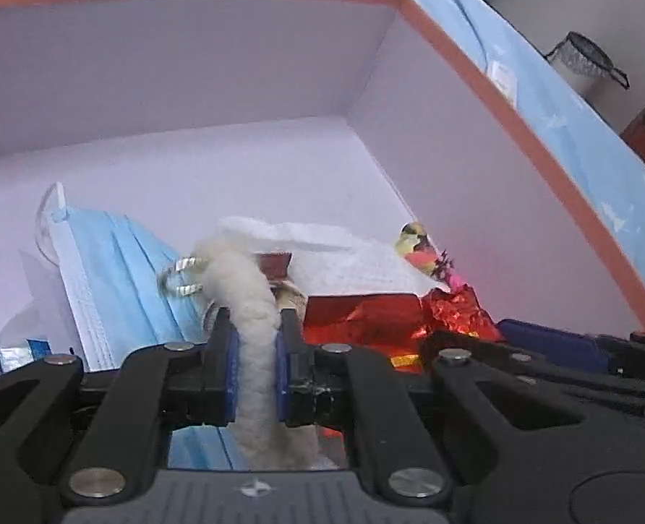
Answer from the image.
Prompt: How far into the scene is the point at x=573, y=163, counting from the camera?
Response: 22 in

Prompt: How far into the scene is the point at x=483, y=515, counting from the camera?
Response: 2 in

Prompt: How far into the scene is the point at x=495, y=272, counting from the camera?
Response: 13 in

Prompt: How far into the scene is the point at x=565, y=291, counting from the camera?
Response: 12 in

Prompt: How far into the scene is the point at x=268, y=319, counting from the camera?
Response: 5 in

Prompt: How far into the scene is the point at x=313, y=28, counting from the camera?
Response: 12 in

